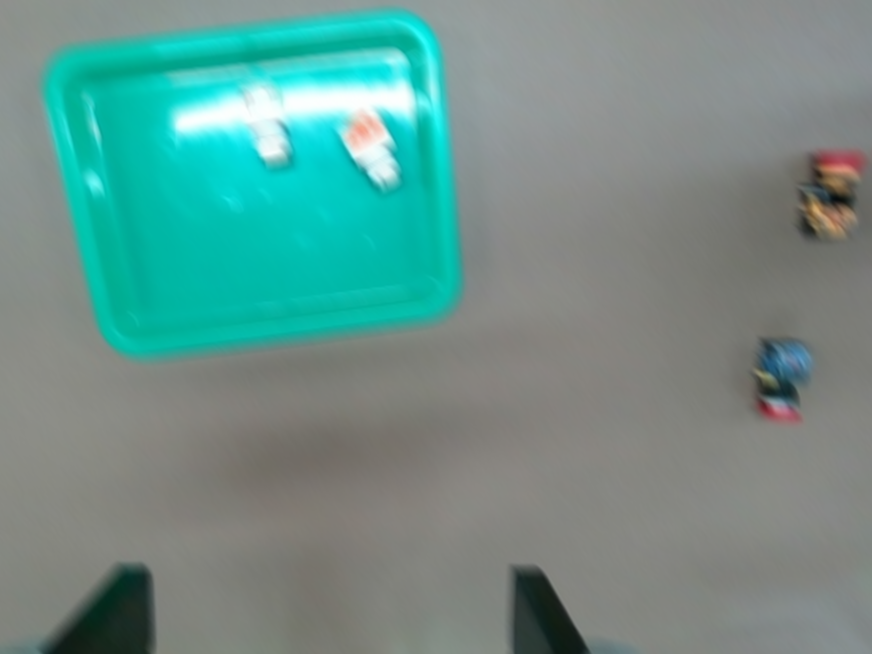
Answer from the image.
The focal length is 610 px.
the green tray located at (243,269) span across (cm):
33.4
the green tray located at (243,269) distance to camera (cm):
57.5
